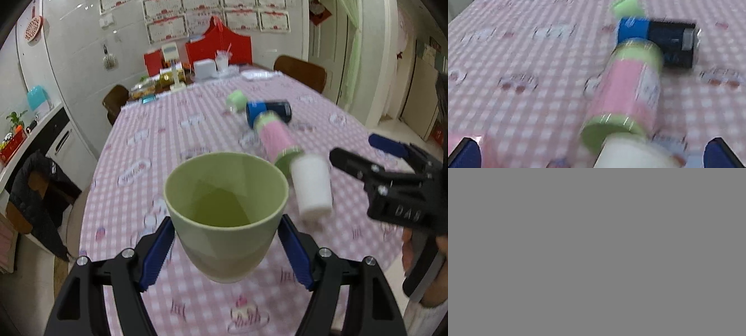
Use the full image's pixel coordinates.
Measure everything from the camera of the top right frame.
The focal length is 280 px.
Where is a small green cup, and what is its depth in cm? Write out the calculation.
Location: (625, 6)
Edges: (615, 16), (640, 3)
Span in pixels = sqrt((640 - 615)^2 + (16 - 3)^2) = 28 px
Actual span ≈ 4.8 cm
Depth = focal length * actual span / span in pixels = 280 * 4.8 / 28 = 48.0 cm
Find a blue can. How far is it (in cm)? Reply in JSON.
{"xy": [658, 39], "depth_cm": 35.9}
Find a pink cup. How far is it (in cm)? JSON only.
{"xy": [487, 159], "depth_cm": 24.4}
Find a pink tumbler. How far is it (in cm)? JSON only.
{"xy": [631, 95], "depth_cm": 25.9}
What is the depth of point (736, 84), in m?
0.341
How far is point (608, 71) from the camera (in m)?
0.304
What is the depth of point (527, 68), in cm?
43.6
